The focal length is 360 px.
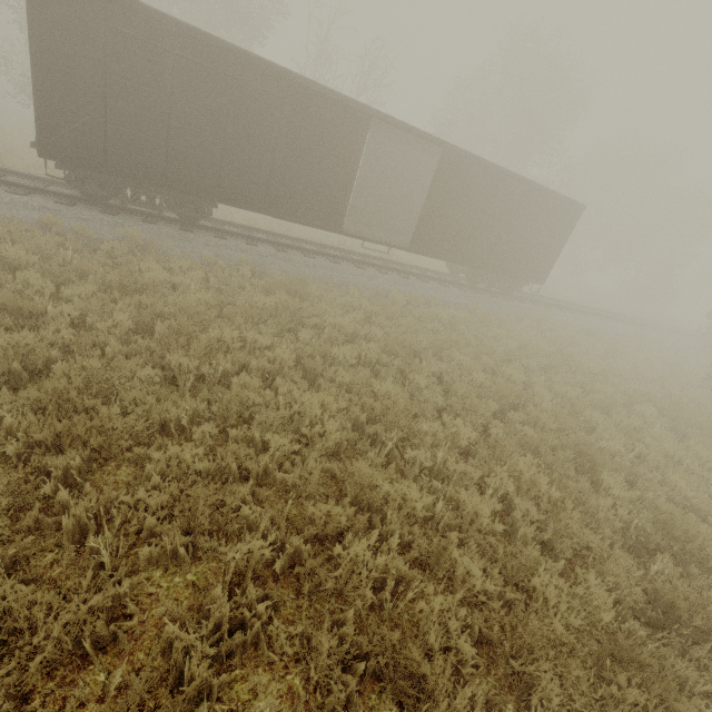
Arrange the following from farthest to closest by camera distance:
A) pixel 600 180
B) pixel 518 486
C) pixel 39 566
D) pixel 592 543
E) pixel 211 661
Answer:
1. pixel 600 180
2. pixel 518 486
3. pixel 592 543
4. pixel 39 566
5. pixel 211 661

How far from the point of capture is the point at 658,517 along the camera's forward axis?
17.8 feet

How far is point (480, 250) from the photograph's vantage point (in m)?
14.6

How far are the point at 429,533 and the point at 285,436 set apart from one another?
2247 millimetres

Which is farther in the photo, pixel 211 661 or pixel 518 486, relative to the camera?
pixel 518 486

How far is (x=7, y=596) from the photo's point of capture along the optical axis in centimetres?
246

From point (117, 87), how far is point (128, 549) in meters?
10.1

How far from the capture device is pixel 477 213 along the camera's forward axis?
13641mm

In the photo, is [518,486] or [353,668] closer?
[353,668]

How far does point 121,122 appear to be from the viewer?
8688 millimetres

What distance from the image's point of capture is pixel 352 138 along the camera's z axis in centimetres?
1070

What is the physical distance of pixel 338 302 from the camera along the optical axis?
9.77 m

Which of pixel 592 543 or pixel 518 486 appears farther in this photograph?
pixel 518 486

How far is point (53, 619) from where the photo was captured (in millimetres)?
2490

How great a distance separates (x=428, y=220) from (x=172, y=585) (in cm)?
1283

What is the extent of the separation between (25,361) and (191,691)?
469cm

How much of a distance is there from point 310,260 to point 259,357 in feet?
23.7

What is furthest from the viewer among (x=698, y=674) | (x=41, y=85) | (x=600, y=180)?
(x=600, y=180)

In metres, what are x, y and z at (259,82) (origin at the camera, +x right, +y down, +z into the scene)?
(-2.50, -7.10, 9.26)

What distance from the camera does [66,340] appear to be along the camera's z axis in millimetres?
5168

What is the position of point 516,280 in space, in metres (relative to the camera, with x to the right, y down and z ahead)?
(7.68, -3.59, 17.02)
